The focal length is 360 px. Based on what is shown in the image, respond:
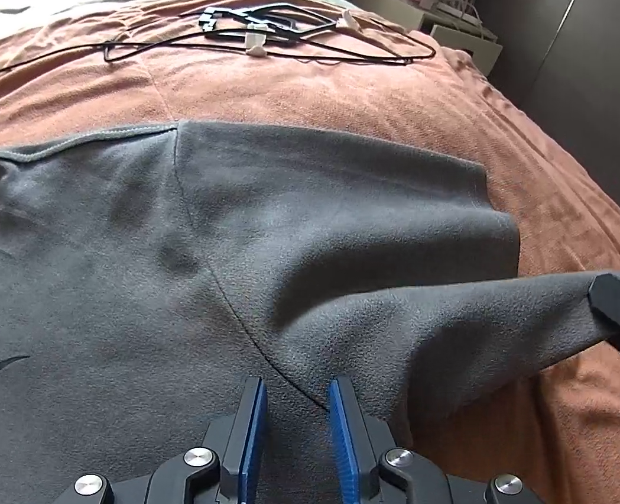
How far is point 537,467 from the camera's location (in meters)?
0.134

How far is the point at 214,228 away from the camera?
0.539 ft

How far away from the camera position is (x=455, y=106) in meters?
0.264

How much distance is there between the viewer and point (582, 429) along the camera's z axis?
0.148 m

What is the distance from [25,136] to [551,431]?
1.211 feet

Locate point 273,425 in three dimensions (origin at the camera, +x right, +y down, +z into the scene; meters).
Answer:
(-0.013, 0.065, 0.126)

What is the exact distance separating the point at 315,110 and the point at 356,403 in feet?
0.624

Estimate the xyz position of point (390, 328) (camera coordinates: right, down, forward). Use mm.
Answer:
(29, 27, 128)

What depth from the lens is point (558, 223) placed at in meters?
0.238

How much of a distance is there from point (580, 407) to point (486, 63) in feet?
4.116

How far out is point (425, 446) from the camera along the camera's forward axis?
5.20 inches

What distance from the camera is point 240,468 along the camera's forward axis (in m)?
0.068

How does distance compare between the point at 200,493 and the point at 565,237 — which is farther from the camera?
the point at 565,237

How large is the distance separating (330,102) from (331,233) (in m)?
0.125

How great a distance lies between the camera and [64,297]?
135mm

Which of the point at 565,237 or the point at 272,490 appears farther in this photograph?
the point at 565,237

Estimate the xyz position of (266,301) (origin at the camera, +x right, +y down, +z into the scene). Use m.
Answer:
(-0.017, 0.020, 0.146)

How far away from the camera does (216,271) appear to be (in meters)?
0.154

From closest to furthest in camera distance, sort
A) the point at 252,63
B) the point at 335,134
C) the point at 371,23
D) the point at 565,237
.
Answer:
the point at 335,134 → the point at 565,237 → the point at 252,63 → the point at 371,23

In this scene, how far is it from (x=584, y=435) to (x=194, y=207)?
0.247 meters

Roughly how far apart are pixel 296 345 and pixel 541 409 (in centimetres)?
13.8

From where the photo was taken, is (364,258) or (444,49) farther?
(444,49)

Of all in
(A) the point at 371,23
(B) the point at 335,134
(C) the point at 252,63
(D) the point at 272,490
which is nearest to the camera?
(D) the point at 272,490
